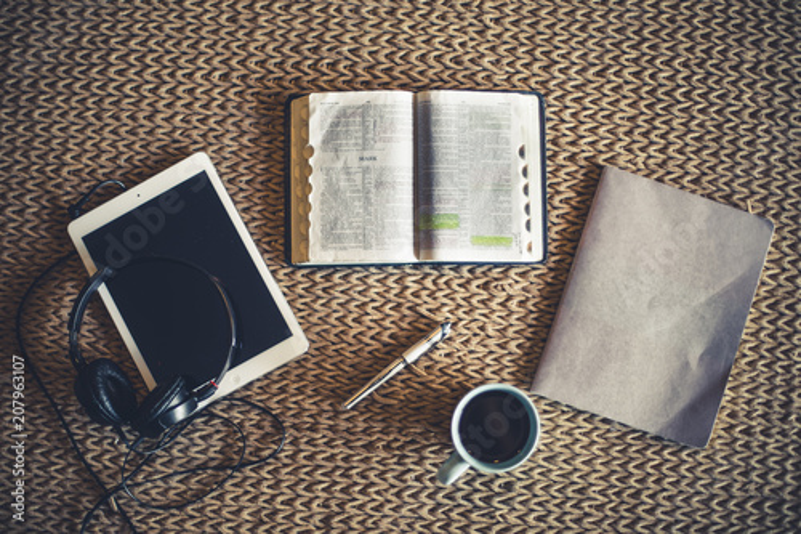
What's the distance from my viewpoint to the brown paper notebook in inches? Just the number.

26.7

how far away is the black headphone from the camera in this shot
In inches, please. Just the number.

25.8

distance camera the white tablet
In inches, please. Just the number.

27.1

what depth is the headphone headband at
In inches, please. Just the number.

25.0

